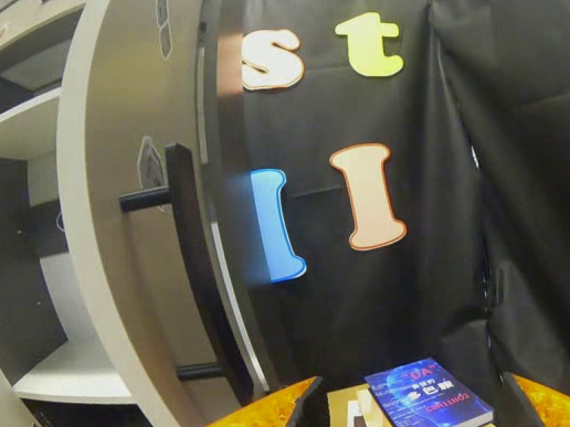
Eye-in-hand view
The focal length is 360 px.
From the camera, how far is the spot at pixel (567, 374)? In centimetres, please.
57.5
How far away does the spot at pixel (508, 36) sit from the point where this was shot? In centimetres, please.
61.7
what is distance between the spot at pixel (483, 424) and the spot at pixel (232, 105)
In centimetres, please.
72.6
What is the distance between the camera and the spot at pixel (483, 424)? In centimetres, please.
44.5
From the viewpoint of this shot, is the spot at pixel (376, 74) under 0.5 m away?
nope
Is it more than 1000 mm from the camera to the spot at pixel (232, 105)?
nope
